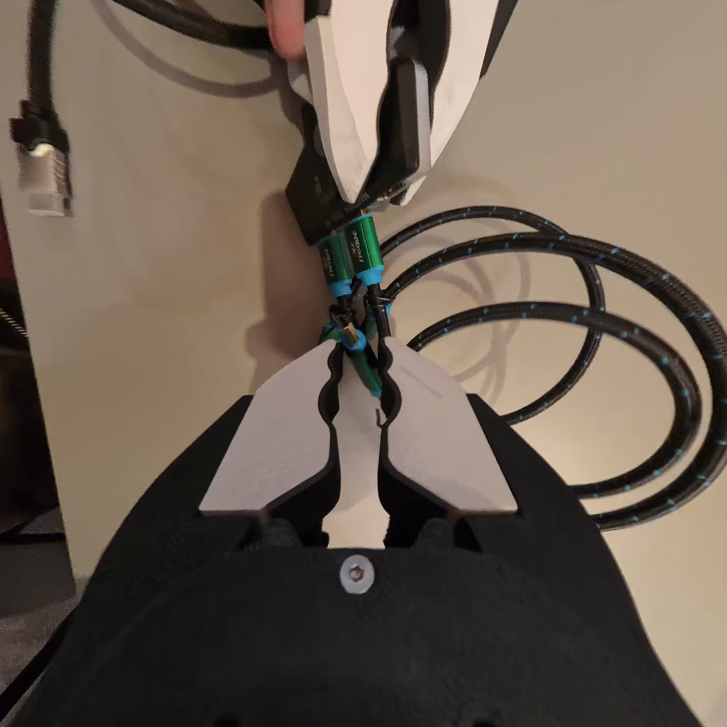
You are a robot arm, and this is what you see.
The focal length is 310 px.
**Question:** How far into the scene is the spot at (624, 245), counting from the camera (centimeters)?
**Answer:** 21.4

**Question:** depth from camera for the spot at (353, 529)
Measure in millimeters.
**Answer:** 234

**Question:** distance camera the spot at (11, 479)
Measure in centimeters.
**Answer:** 20.3

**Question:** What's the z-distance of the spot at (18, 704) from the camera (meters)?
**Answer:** 0.676

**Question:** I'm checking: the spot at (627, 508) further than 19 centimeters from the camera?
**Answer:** no

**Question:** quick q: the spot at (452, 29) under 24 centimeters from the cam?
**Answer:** yes

